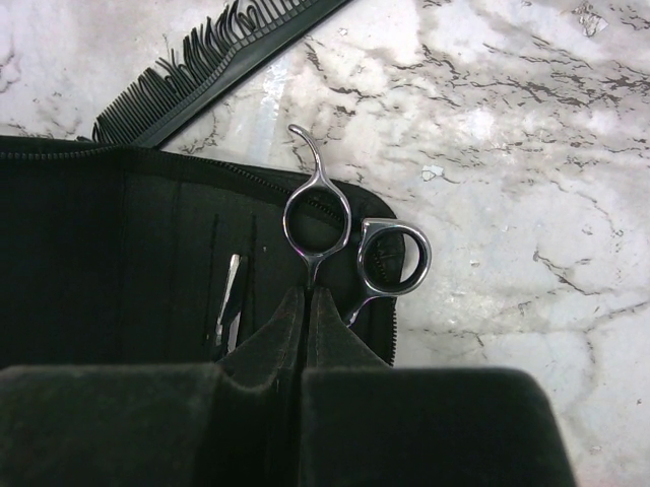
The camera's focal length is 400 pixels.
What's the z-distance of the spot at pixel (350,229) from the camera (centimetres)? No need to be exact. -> 15 centimeters.
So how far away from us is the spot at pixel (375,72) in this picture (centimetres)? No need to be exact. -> 14 centimeters.
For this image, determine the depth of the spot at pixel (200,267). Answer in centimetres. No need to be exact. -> 15 centimeters.
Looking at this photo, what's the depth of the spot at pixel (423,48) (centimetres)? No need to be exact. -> 13 centimeters.
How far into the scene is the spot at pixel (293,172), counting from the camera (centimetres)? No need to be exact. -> 14 centimeters.
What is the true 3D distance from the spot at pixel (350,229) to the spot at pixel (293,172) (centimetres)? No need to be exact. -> 3 centimeters.
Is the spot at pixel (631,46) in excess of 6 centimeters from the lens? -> Yes.
